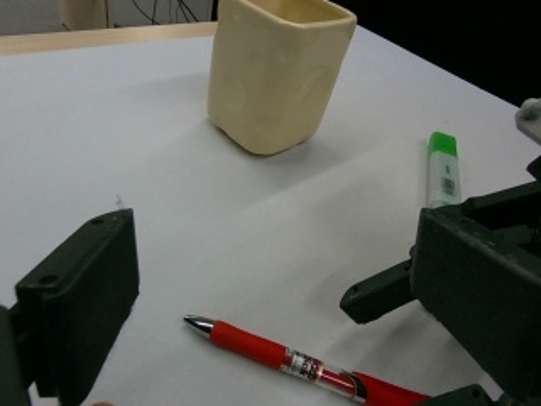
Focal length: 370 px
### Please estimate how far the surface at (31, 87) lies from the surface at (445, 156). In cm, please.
38.3 centimeters

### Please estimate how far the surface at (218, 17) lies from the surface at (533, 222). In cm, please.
23.4 centimeters

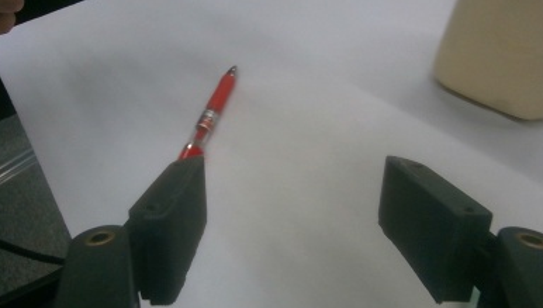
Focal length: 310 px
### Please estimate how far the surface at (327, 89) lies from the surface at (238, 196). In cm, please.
11.2 centimeters

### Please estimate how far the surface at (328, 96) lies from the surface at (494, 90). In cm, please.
10.6 centimeters

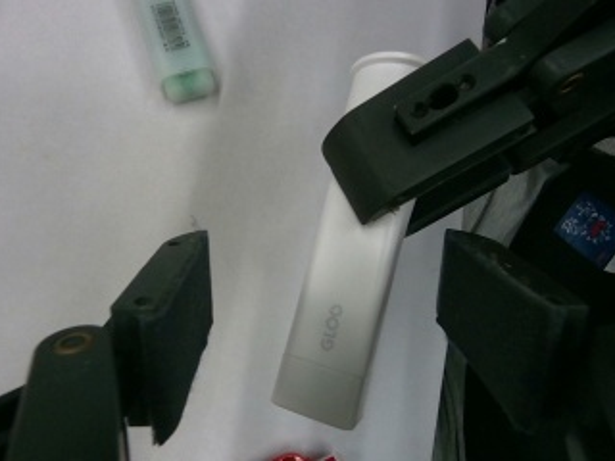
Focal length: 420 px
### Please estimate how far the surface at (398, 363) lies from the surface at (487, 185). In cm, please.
9.8 centimeters

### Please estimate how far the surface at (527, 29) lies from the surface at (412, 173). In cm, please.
3.3 centimeters

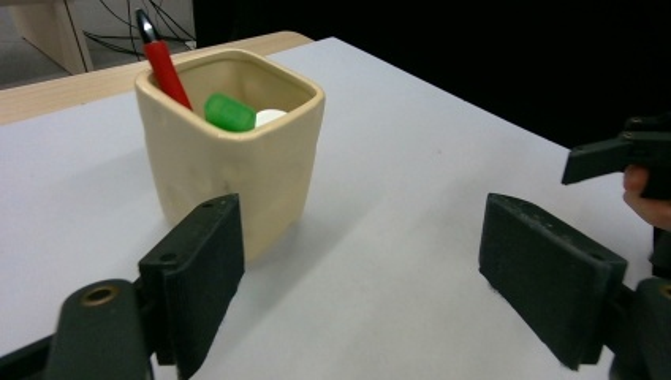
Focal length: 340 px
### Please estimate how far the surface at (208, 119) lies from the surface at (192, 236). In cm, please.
10.6 centimeters

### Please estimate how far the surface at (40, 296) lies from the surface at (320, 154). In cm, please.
23.6 centimeters

